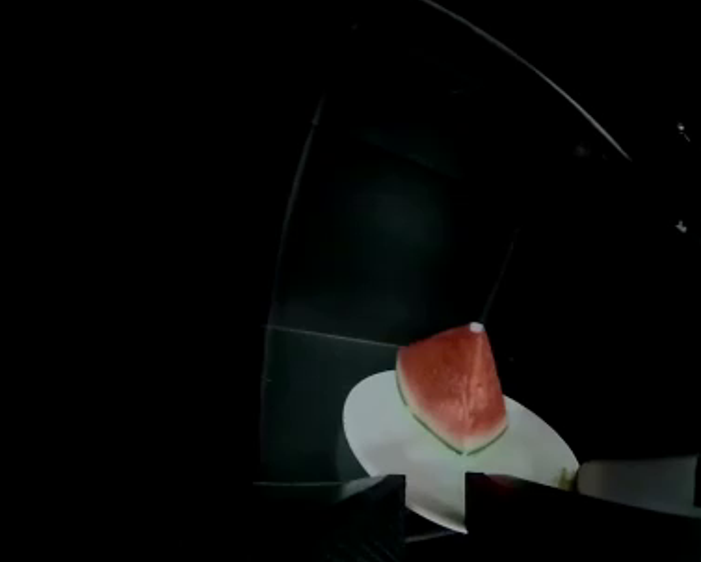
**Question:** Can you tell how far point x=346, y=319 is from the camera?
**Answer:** Roughly 346 millimeters from the viewpoint.

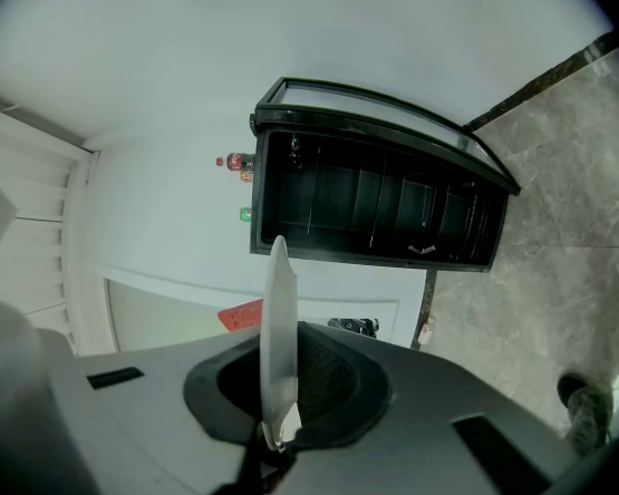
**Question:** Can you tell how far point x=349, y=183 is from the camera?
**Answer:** Roughly 754 millimeters from the viewpoint.

